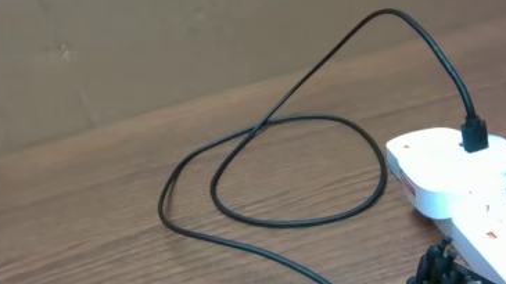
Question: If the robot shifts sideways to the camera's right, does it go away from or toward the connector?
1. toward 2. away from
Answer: 1

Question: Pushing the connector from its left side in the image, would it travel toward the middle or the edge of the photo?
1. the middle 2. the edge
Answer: 2

